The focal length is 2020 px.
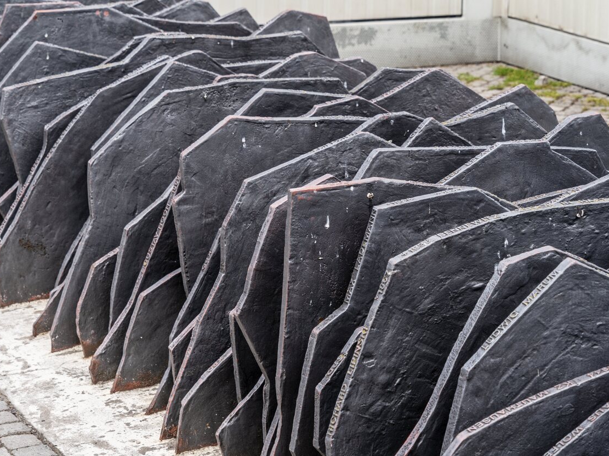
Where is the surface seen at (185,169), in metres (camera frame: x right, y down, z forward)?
(-0.48, -0.23, 8.12)

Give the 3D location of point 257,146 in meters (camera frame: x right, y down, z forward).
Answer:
(-0.19, -0.33, 8.27)

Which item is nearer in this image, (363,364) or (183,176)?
(363,364)

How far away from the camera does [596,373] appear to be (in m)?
5.56

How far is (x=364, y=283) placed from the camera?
6505 millimetres

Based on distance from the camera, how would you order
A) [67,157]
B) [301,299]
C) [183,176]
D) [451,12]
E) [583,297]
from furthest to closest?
[451,12]
[67,157]
[183,176]
[301,299]
[583,297]

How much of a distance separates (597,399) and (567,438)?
0.72 ft

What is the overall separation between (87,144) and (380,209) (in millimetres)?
3975

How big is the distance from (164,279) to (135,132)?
2.48ft

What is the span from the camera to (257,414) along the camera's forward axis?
7.66 m

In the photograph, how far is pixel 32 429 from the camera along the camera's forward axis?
834 cm

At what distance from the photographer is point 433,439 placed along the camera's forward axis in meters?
5.95

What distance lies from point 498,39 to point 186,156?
52.9ft

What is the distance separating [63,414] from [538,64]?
1489 centimetres

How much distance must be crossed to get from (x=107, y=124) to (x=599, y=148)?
2542 millimetres

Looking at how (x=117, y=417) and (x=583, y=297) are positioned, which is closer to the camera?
(x=583, y=297)

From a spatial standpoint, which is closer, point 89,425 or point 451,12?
point 89,425

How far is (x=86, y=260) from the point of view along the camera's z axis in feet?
31.8

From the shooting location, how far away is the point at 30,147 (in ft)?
34.9

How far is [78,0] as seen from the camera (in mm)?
14224

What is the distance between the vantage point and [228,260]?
7705mm

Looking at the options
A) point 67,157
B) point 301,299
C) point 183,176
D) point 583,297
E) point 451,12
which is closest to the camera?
point 583,297

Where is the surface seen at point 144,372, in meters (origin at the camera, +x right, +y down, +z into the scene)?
(-0.72, 0.65, 9.05)
